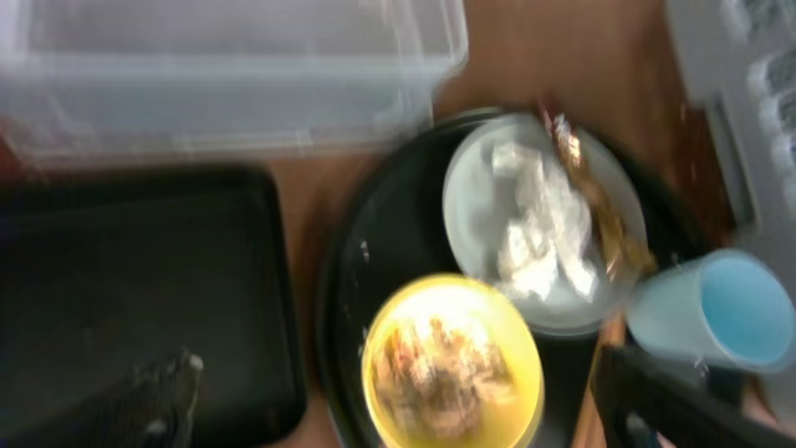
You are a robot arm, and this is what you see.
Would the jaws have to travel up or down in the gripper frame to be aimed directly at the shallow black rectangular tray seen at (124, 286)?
down

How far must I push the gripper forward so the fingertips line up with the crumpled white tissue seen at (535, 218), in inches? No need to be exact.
roughly 10 in

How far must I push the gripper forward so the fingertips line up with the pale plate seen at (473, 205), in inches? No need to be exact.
roughly 10 in

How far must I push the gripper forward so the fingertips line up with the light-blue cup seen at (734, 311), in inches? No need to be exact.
roughly 7 in

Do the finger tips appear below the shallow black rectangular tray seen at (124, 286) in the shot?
yes

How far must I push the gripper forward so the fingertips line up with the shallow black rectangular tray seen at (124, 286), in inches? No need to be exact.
roughly 6 in

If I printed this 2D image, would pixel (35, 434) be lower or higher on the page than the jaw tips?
lower

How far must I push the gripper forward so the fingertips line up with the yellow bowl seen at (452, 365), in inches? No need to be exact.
roughly 6 in

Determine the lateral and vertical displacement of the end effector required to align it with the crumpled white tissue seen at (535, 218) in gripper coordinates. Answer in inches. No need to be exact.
5 in to the right, then 3 in down

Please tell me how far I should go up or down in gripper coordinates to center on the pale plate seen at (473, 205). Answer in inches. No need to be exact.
3 in down

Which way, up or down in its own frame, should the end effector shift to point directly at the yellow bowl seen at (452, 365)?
down

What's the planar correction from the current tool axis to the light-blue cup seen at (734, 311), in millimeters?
251 mm to the right, then 117 mm down

